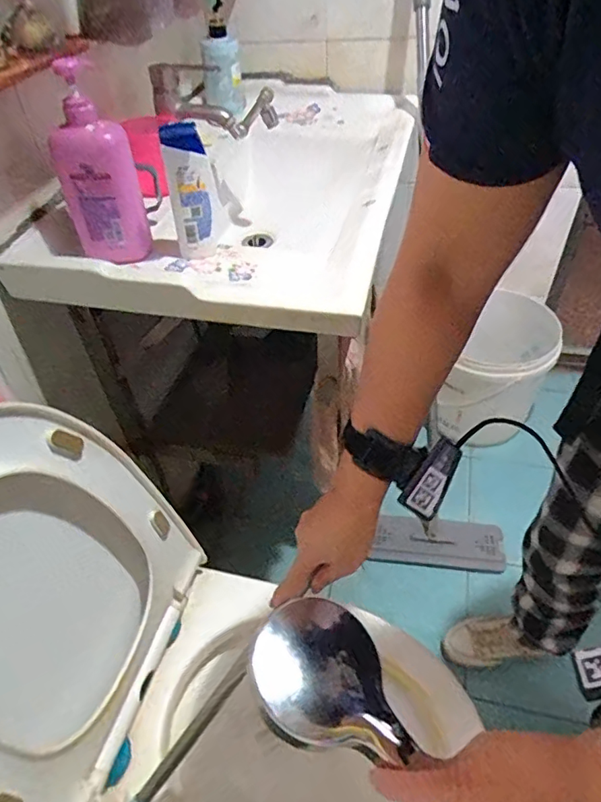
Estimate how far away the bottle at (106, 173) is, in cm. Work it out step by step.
Endpoints: (62, 56), (124, 263)
Real size ≈ 27.1 cm
Size in pixels = √((124 − 62)² + (263 − 56)²) = 216 px
Focal length ≈ 520 px
Distance = focal length × real size ÷ size in pixels = 520 × 27.1 ÷ 216 = 65.2 cm
